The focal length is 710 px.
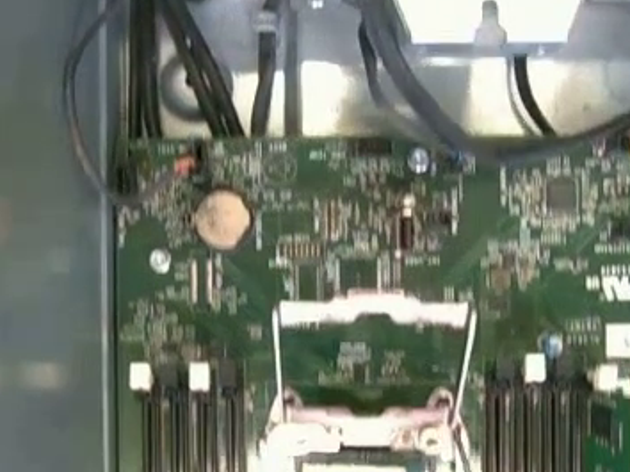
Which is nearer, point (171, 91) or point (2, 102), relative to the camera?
point (2, 102)

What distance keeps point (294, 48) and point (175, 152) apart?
0.202 feet

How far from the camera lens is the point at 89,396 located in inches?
9.28

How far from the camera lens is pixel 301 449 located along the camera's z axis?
24.9 cm

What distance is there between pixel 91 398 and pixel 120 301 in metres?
0.037

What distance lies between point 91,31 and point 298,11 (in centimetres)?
8.2

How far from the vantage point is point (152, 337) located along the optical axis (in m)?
0.258

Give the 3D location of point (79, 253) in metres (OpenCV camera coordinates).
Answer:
(-0.076, 0.006, 0.228)

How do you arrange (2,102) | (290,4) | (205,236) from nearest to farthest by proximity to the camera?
(2,102) → (205,236) → (290,4)

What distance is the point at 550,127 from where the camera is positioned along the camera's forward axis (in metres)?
0.260

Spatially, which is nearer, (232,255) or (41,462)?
(41,462)

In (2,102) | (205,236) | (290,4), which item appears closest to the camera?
(2,102)

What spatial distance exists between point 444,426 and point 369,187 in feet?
0.294

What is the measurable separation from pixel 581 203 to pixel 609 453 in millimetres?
88

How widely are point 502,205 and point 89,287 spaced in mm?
148

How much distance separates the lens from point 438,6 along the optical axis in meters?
0.177

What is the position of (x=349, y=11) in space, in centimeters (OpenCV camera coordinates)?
(1.3, -8.6, 27.4)

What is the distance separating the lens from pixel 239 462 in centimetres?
25.3

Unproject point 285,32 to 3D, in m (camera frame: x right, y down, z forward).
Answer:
(-0.011, -0.078, 0.275)

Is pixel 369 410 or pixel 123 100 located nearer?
pixel 369 410

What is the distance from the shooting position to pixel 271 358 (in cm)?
25.6

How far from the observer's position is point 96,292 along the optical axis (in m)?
0.246

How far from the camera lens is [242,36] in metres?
0.278
